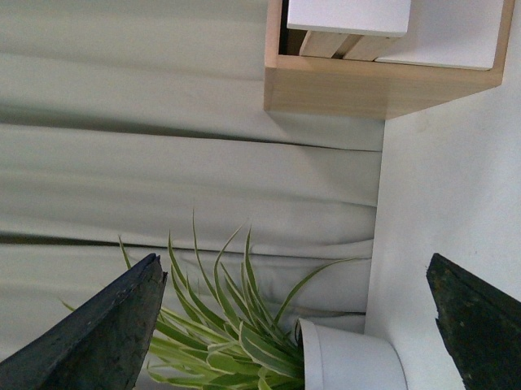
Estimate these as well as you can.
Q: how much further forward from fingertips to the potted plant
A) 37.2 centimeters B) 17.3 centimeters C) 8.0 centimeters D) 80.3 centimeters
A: B)
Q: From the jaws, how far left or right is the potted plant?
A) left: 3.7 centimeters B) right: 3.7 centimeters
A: A)
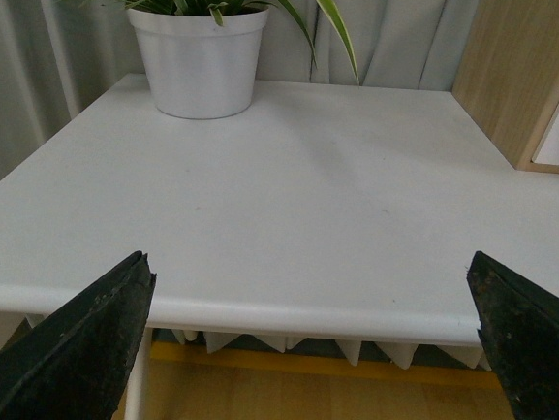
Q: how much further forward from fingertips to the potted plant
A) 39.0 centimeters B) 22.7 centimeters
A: A)
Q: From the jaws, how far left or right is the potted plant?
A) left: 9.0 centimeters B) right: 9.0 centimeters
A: A)
